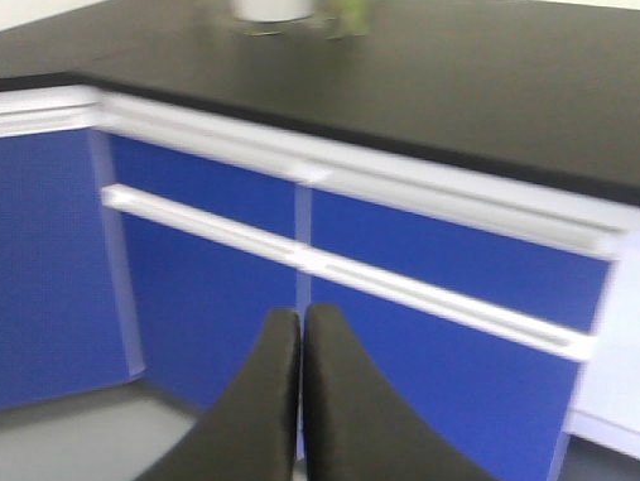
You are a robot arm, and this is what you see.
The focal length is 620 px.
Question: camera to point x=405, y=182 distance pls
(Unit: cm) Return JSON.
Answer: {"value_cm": 76.3}

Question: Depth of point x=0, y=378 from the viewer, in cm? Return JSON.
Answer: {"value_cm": 124.6}

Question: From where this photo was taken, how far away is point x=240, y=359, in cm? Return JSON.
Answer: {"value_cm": 114.1}

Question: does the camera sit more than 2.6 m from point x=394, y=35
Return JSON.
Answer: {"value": false}

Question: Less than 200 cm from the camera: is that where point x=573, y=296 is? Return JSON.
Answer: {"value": true}

